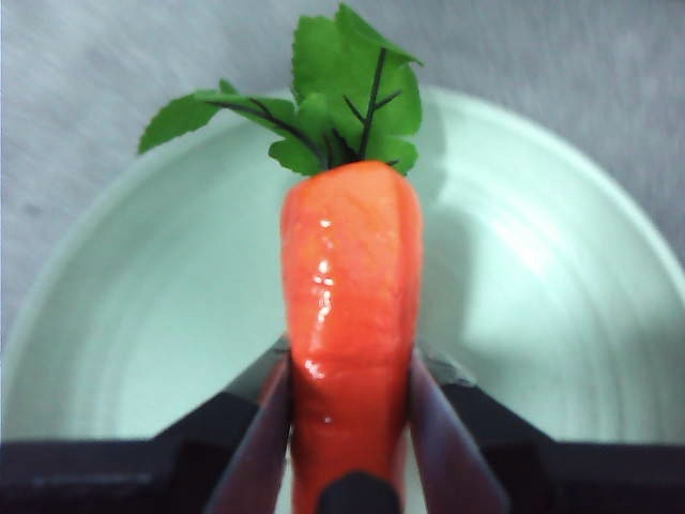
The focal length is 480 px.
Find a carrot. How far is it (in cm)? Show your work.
Location: (352, 311)
Edge pixels: (288, 337), (414, 337)
Size in pixels = 414 - 288 = 126 px
Physical size ~ 3.1 cm
Distance from the camera = focal length * physical size / size in pixels = 480 * 3.1 / 126 = 11.8 cm
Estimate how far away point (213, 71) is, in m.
0.218
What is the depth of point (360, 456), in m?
0.111
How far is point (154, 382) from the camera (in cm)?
16.5
